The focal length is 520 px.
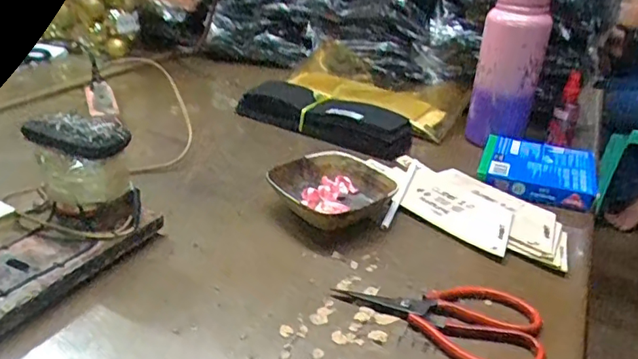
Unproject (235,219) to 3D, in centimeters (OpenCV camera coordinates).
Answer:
(-9.3, 4.5, 58.1)

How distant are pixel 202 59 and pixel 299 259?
0.727 m

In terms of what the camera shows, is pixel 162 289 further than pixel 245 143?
No

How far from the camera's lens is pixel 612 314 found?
1.563 metres

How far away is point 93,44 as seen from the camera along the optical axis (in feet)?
3.582

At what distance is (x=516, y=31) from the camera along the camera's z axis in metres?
0.690

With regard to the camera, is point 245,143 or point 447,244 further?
point 245,143

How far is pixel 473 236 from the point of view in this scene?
566mm

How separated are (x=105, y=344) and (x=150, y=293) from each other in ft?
0.218

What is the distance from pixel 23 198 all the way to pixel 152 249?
156 mm

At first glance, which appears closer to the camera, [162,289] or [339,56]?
[162,289]

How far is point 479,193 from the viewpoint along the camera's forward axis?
639 millimetres

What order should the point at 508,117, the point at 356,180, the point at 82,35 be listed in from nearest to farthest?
1. the point at 356,180
2. the point at 508,117
3. the point at 82,35

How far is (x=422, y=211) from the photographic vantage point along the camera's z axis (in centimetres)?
61.1

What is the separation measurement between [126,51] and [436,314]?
91.1 cm

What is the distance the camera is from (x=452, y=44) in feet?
2.795

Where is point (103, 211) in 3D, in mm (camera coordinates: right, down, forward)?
(-210, 32, 506)

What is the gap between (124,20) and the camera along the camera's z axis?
1.061 meters

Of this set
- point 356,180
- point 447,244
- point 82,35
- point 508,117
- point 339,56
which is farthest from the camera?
point 82,35

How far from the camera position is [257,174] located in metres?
0.676

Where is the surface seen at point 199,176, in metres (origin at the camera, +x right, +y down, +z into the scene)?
(-0.156, -0.004, 0.679)

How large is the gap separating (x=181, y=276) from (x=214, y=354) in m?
0.110

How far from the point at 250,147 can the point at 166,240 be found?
0.244m
